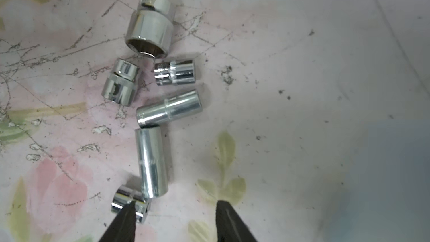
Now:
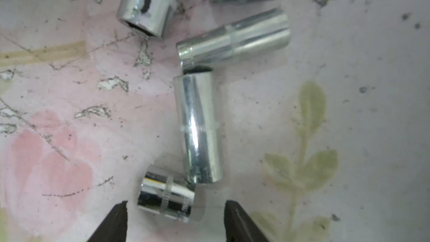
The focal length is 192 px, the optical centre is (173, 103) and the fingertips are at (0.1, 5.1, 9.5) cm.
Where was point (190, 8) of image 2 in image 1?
[149, 83]
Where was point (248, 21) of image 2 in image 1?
[176, 98]
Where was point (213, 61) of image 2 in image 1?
[157, 121]
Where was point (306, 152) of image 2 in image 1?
[224, 179]
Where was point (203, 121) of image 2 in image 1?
[153, 157]
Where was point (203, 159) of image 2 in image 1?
[153, 181]
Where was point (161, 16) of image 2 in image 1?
[127, 95]
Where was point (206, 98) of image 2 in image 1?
[154, 143]
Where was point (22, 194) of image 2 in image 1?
[41, 203]
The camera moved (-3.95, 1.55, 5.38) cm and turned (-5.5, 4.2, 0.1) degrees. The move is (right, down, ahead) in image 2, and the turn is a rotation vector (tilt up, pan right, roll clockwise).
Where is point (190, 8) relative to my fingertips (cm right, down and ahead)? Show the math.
In image 1: (149, 83)
Lens distortion: small
With the camera's turn undone = (149, 83) rotated by (5.5, -4.2, -0.1) degrees = (134, 64)
Shift in x = 134 - 190 = -56 px
Pixels from centre = 134 - 173 = -39 px
Depth = (focal length * move right - pixels from centre * move ahead) / shift = (192 * (-3.95) - (-39) * 5.38) / (-56) = (-758.4 - (-209.82)) / (-56) = -548.58 / (-56) = 9.8 cm
Right of the camera ~ 0.8 cm
Down from the camera ~ -4.6 cm
Offset = (right, down, depth) - fingertips = (0.8, -4.6, 9.8) - (0.1, 5.1, 9.5) = (0.7, -9.7, 0.3) cm
Between the fingers? no
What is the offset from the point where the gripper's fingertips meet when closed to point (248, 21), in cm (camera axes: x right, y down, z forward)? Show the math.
In image 1: (176, 98)
Lens distortion: small
With the camera's turn undone = (176, 98) rotated by (5.5, -4.2, -0.1) degrees = (162, 79)
Shift in x = 162 - 248 = -86 px
Pixels from centre = 162 - 173 = -11 px
Depth = (focal length * move right - pixels from centre * move ahead) / shift = (192 * (-3.95) - (-11) * 5.38) / (-86) = (-758.4 - (-59.18)) / (-86) = -699.22 / (-86) = 8.1 cm
Right of the camera ~ 3.1 cm
Down from the camera ~ -3.2 cm
Offset = (right, down, depth) - fingertips = (3.1, -3.2, 8.1) - (0.1, 5.1, 9.5) = (3.0, -8.3, -1.4) cm
Between the fingers? no
